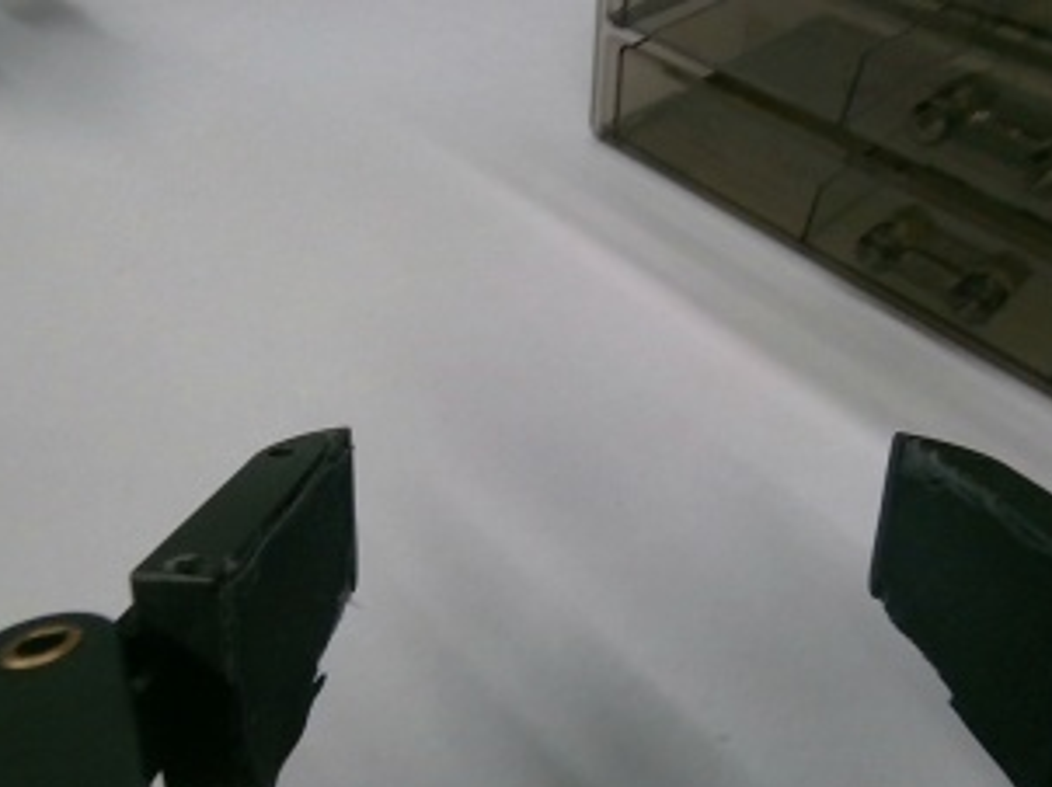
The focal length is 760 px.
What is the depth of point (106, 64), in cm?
28.5
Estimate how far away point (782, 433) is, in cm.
17.4
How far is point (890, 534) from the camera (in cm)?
9.5
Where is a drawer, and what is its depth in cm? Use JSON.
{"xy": [1015, 294], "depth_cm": 17.1}
